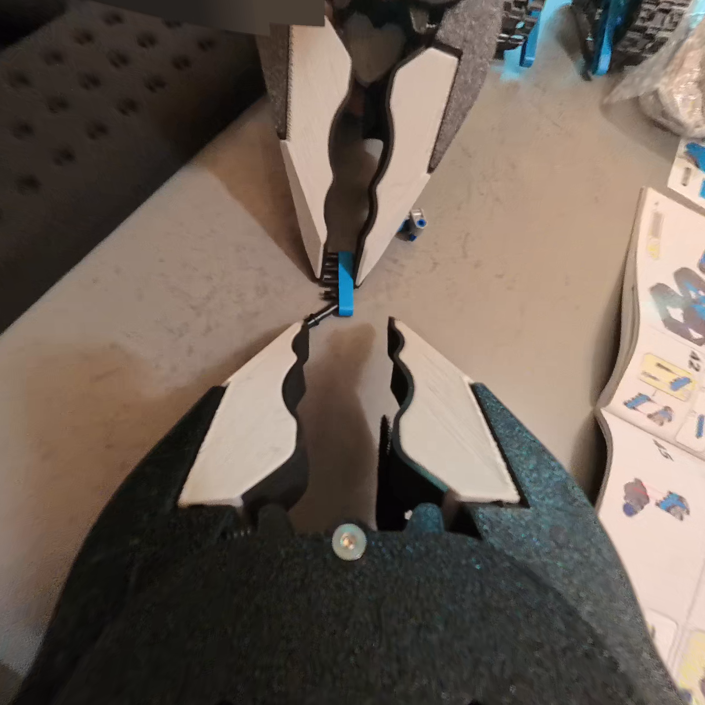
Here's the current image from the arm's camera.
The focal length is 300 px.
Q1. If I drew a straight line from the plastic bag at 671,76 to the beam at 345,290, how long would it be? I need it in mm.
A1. Around 293 mm, point to point.

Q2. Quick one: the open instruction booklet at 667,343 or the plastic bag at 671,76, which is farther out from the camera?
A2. Farther: the plastic bag

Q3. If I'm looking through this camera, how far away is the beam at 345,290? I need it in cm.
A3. 16.3 cm from the camera.

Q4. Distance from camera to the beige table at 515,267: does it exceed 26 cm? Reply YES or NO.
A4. NO.

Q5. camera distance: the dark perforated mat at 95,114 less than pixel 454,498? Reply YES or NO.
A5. NO.

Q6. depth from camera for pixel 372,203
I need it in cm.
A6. It's about 14.4 cm away.

